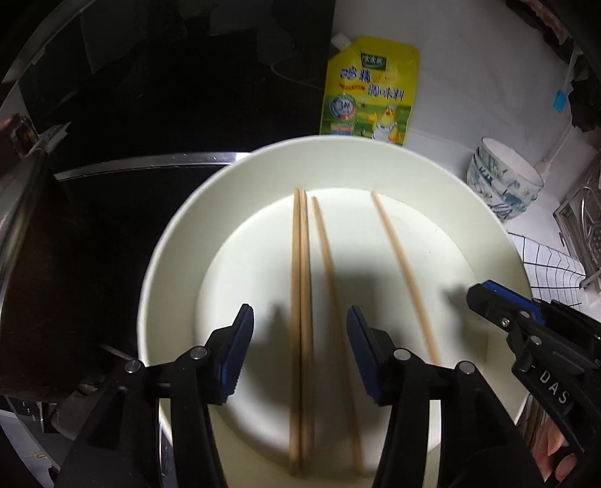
**Question:** nearer the camera? pixel (180,360) or pixel (265,324)
**Answer:** pixel (180,360)

**Question:** closer to camera: pixel (482,351) or pixel (141,97)?
**Answer:** pixel (482,351)

**Question:** Does pixel (138,229) sit beyond the 11cm mark from the camera? Answer yes or no.
**Answer:** yes

